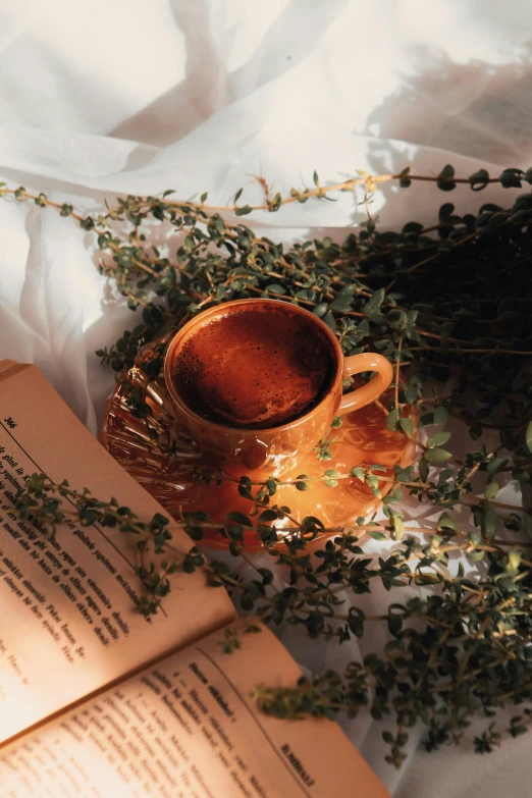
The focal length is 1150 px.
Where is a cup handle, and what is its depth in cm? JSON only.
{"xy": [369, 386], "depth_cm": 43.2}
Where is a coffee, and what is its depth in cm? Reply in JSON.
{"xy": [254, 366], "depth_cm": 44.9}
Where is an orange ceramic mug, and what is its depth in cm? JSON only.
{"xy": [264, 382], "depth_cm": 44.3}
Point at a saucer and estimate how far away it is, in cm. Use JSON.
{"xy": [185, 460], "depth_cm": 44.0}
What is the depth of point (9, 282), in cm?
50.1
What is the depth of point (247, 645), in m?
0.364
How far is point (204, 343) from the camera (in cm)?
44.5
